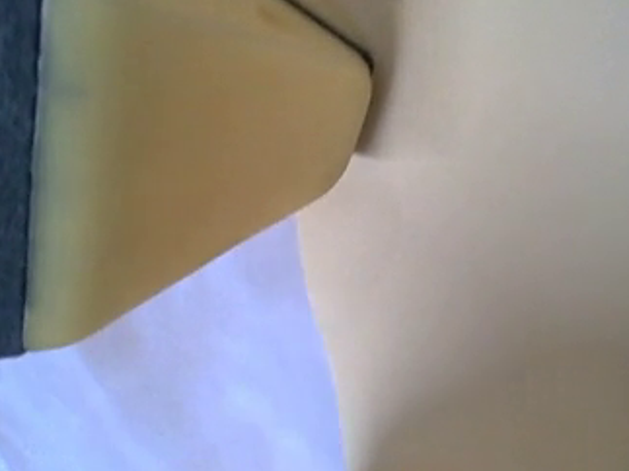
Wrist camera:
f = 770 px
The range from the camera to the point at x=557, y=392 is 7.9 centimeters.
The segment joining the point at x=295, y=88 and the point at x=437, y=269 has a length of 2.8 centimeters.
The range from the camera to the point at x=575, y=442 is 7.9 centimeters.
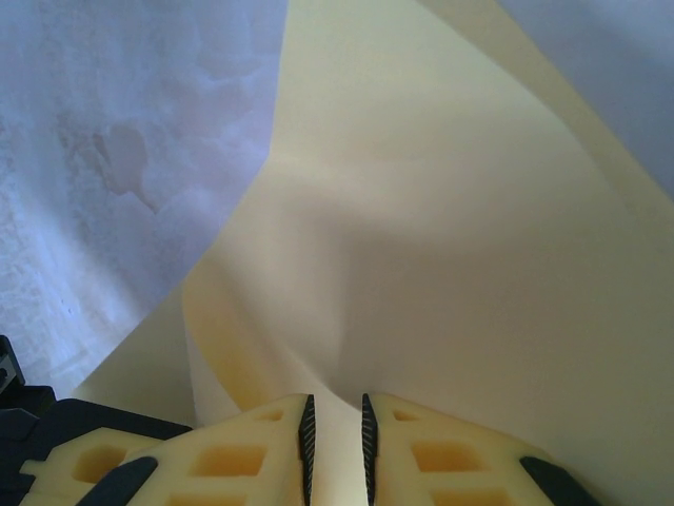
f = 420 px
The range from the camera to the point at x=642, y=293 is 5.5 centimeters.
The segment joining the point at x=411, y=21 and the point at x=76, y=247 has a length of 19.0 centimeters.
The range from the camera to the point at x=411, y=21 is 6.6 centimeters.
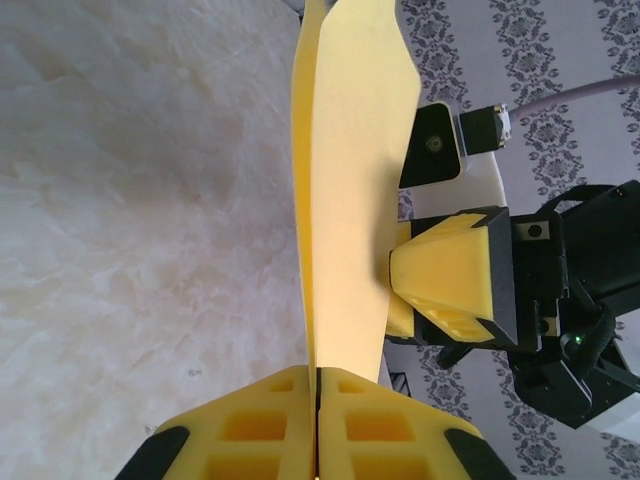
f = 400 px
The range from the camera to the point at x=268, y=112 is 52.6 centimeters.
The segment joining the point at x=180, y=252 and the point at x=504, y=71 has a length of 61.7 centimeters.
The range from the camera to the point at x=504, y=71 is 65.5 centimeters.
